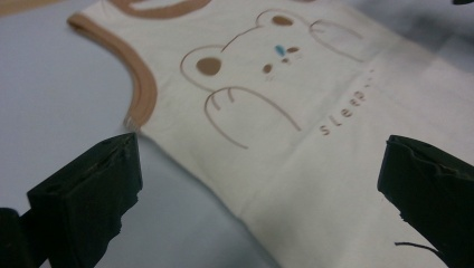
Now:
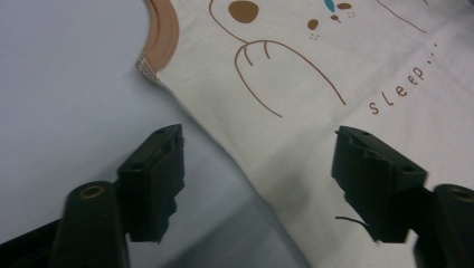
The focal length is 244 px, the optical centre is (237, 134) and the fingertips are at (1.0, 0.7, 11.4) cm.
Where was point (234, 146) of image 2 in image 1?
[209, 178]
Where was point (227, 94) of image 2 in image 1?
[200, 136]
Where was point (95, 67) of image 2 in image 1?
[90, 129]
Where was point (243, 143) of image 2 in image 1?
[216, 174]
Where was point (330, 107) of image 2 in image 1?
[287, 135]
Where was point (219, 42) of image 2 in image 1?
[191, 95]
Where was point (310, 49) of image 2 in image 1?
[266, 89]
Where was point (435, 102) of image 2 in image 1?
[375, 118]
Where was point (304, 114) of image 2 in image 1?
[266, 143]
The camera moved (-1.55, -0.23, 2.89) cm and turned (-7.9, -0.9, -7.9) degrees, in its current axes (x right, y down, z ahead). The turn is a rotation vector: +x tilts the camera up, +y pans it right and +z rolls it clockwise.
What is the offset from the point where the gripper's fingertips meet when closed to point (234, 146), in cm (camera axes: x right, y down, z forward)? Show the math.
In image 1: (209, 178)
Lens distortion: small
Corrected for the turn = (209, 178) rotated by (7.9, 0.9, 7.9) degrees = (210, 140)
Shift in x = 210 - 234 = -24 px
Pixels from centre = 210 - 237 = -27 px
Depth = (focal length * move right - pixels from centre * move ahead) / shift = (244 * (-1.55) - (-27) * 2.89) / (-24) = (-378.2 - (-78.03)) / (-24) = -300.17 / (-24) = 12.5 cm
Right of the camera = (x - centre x) * depth / focal length = (234 - 237) * 12.5 / 244 = -0.2 cm
Down from the camera = (y - centre y) * depth / focal length = (146 - 134) * 12.5 / 244 = 0.6 cm
Offset = (right, down, depth) - fingertips = (-0.2, 0.6, 12.5) - (1.0, 0.7, 11.4) = (-1.2, -0.1, 1.1) cm
Between the fingers? maybe
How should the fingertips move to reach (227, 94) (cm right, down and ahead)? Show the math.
In image 1: (200, 136)
Lens distortion: small
Corrected for the turn = (200, 136) rotated by (7.9, 0.9, 7.9) degrees = (206, 97)
Shift in x = 206 - 227 = -21 px
Pixels from centre = 206 - 237 = -31 px
Depth = (focal length * move right - pixels from centre * move ahead) / shift = (244 * (-1.55) - (-31) * 2.89) / (-21) = (-378.2 - (-89.59)) / (-21) = -288.61 / (-21) = 13.7 cm
Right of the camera = (x - centre x) * depth / focal length = (227 - 237) * 13.7 / 244 = -0.6 cm
Down from the camera = (y - centre y) * depth / focal length = (94 - 134) * 13.7 / 244 = -2.2 cm
Offset = (right, down, depth) - fingertips = (-0.6, -2.2, 13.7) - (1.0, 0.7, 11.4) = (-1.6, -2.9, 2.3) cm
Between the fingers? no
